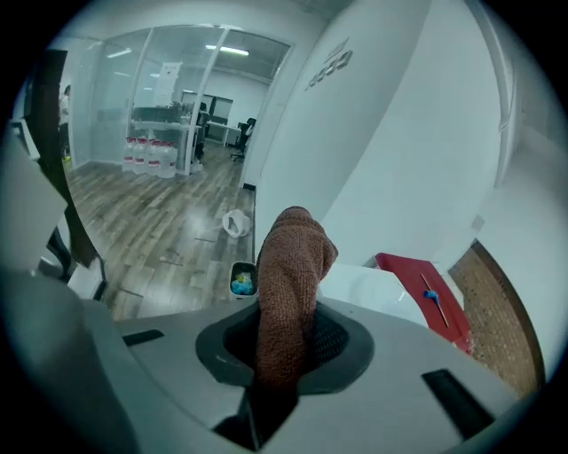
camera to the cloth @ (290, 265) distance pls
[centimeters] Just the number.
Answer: 7.9
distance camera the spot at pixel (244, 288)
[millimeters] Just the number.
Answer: 750
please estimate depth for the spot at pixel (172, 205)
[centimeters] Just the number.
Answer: 122.7
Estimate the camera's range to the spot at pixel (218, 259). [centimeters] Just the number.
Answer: 101.9
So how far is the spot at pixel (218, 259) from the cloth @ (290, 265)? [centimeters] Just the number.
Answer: 111.8
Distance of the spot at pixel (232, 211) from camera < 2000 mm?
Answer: Yes
